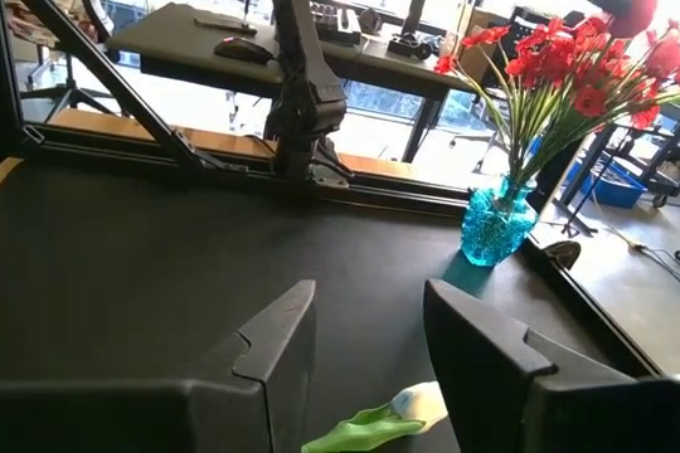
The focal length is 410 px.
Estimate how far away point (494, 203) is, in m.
0.519
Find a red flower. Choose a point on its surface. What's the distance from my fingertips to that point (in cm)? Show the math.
Where the fingertips would meet: at (378, 296), depth ≈ 10.9 cm
Red flower: at (591, 98), depth ≈ 39.9 cm
Ahead = object depth - fingertip depth = 39.9 - 10.9 = 29.0 cm
Right of the fingertips ≈ 23.8 cm
Down from the fingertips ≈ -14.5 cm
Total distance = √(ahead² + right² + down²) = √(29.0² + 23.8² + (-14.5)²) = 40.2 cm
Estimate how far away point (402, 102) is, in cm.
344.1
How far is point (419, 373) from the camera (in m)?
0.380
